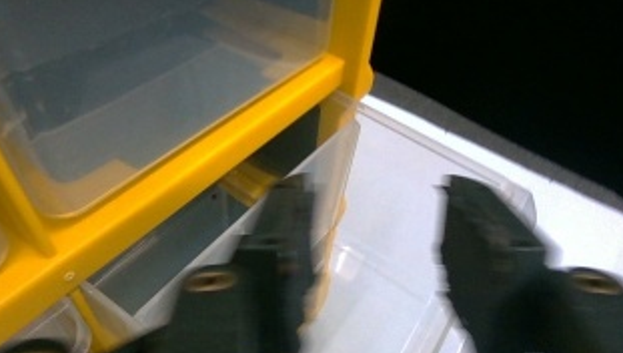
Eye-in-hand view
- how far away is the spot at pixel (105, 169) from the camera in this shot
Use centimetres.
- I'd estimate 11.0 cm.
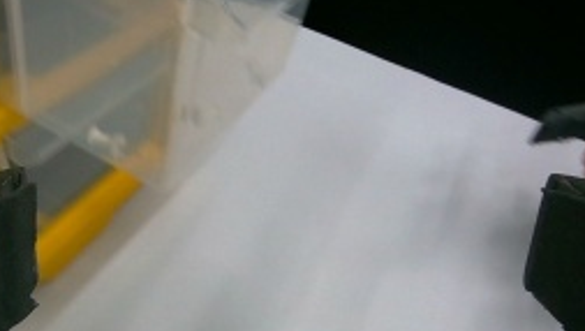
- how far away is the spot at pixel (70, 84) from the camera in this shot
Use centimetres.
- I'd estimate 16.6 cm.
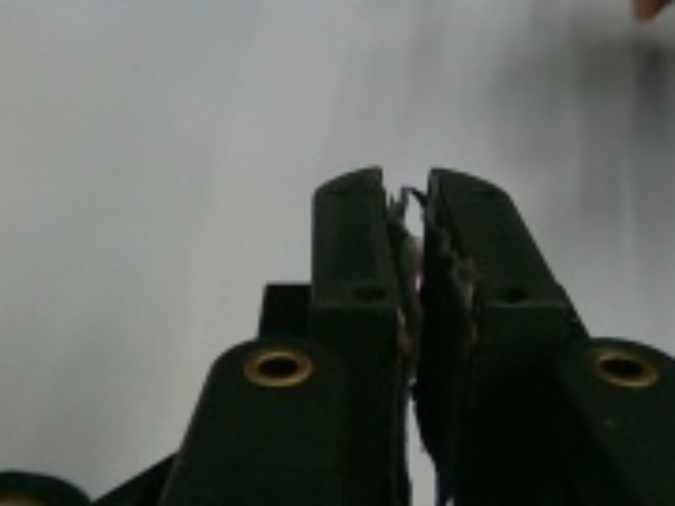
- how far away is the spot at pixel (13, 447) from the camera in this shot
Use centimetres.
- I'd estimate 23.2 cm.
